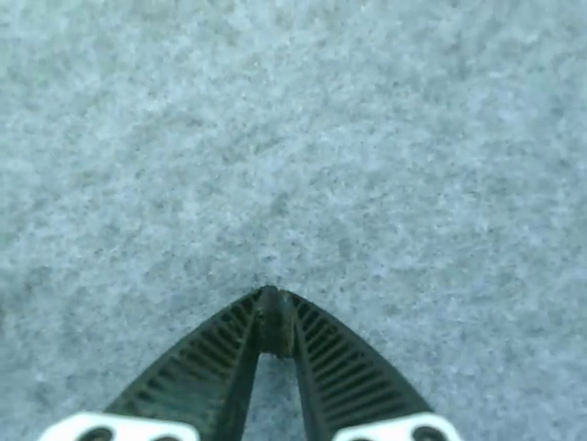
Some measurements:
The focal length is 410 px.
pixel (84,156) depth estimate - 13.8 cm
camera depth of pixel (471,305) - 12.5 cm
pixel (237,261) z-depth - 12.9 cm
direct distance pixel (119,72)–pixel (237,261) - 7.7 cm
depth of pixel (463,273) - 12.6 cm
pixel (179,209) distance to camera - 13.3 cm
